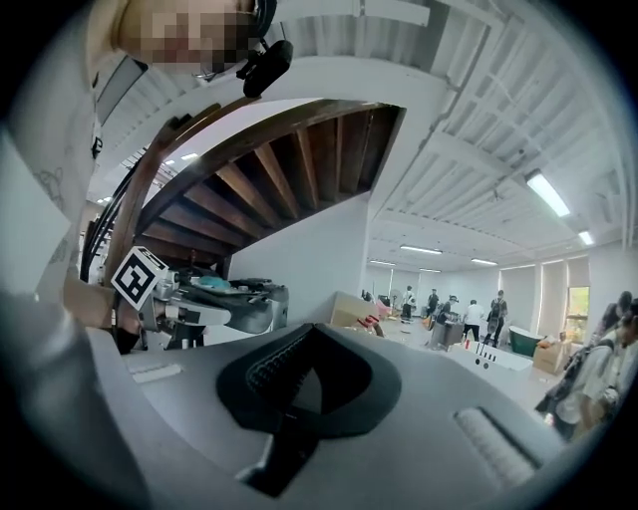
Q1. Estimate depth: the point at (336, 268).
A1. 6.0 feet

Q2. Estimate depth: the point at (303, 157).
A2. 3.2 feet

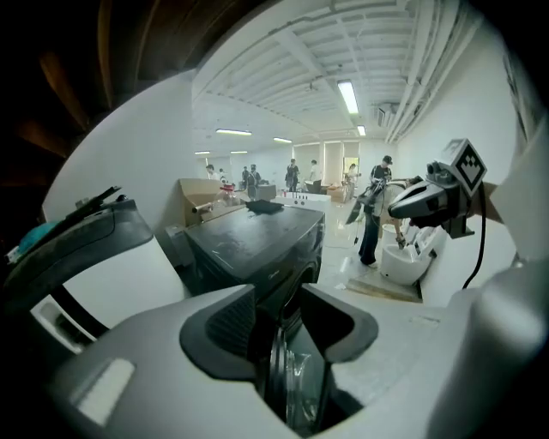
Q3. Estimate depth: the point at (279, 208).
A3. 2.6 feet

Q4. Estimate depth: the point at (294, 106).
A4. 7.6 feet

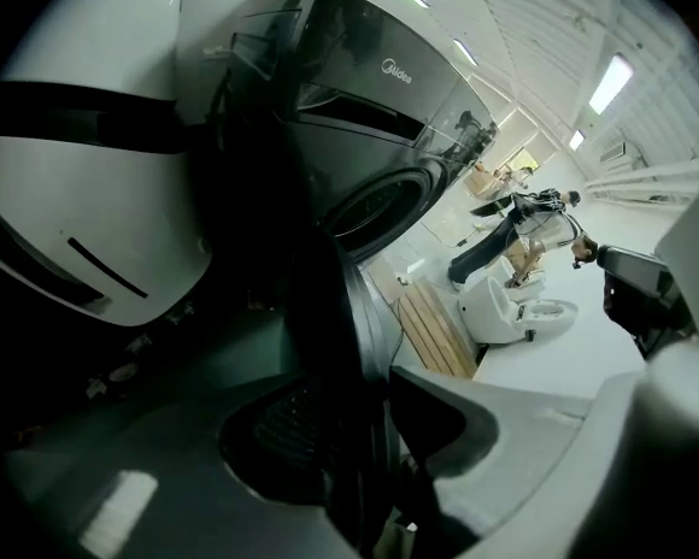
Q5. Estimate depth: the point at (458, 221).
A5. 8.2 feet

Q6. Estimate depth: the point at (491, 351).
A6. 4.6 feet

